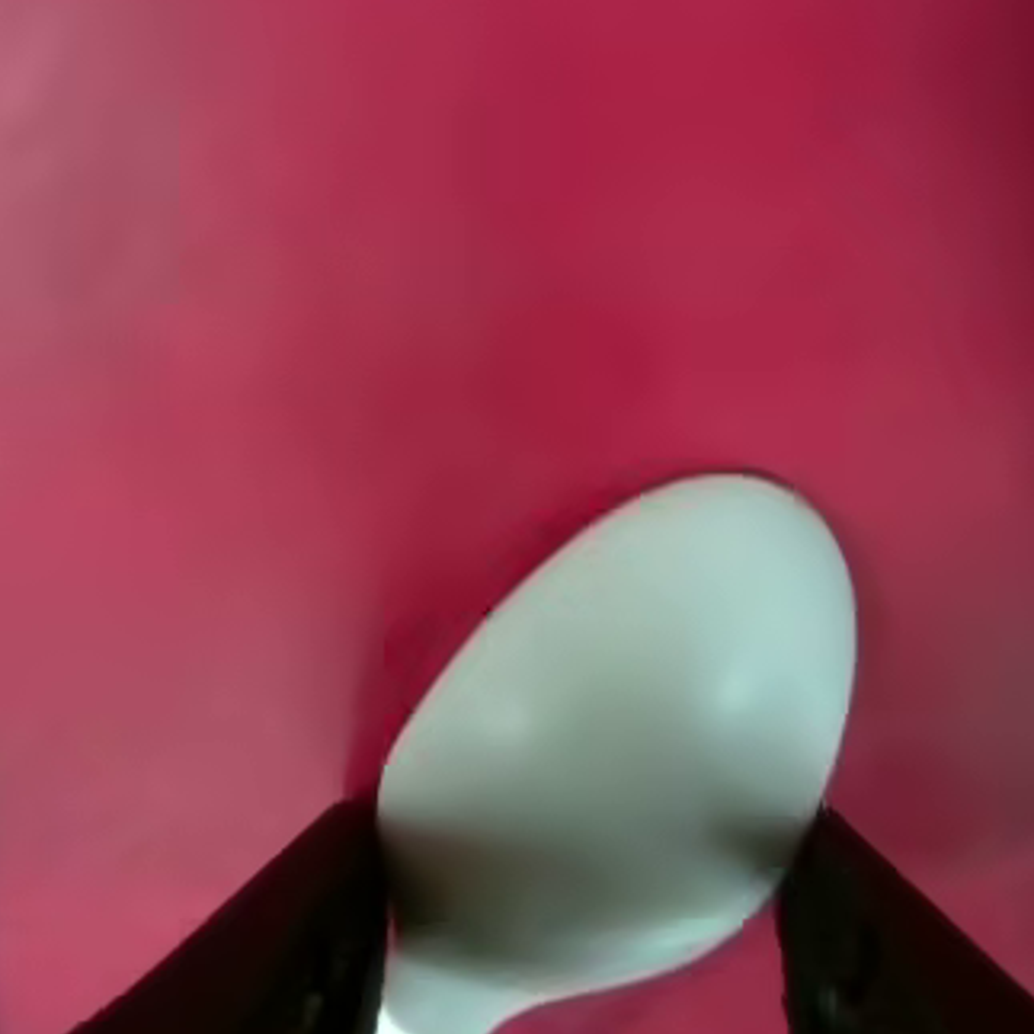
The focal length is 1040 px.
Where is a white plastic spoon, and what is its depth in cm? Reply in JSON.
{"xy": [613, 753], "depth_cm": 8.5}
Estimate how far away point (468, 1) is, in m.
0.072
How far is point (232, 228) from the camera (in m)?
0.078
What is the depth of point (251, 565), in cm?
8.8
